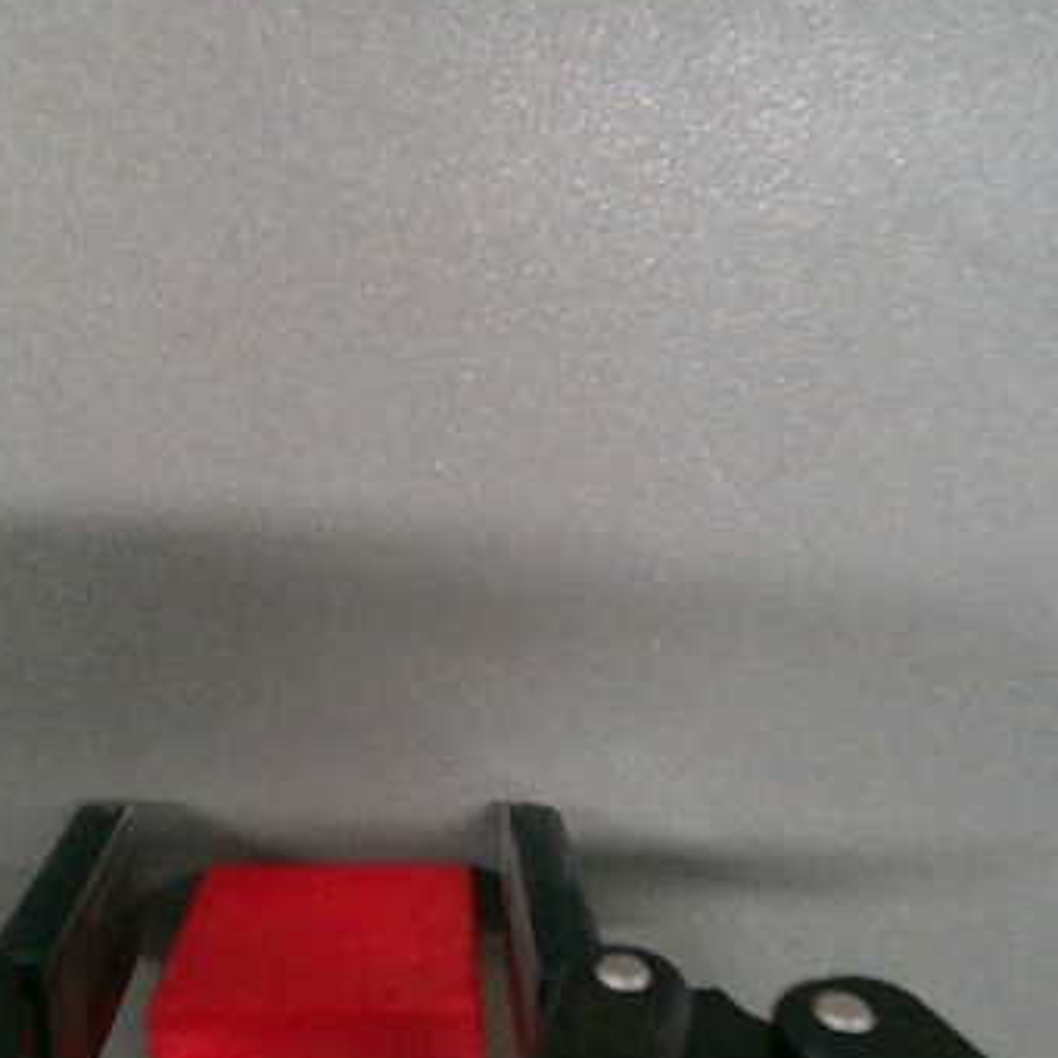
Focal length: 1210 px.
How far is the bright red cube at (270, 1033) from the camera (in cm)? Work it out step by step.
Real span ≈ 3.5 cm
Endpoints: (147, 1033), (490, 1033)
Span in the image = 490 - 147 = 343 px
Depth = focal length * real span / span in the image = 1210 * 3.5 / 343 = 12.3 cm
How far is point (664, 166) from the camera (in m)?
0.15
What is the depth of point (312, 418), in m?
0.15
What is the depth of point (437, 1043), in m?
0.12
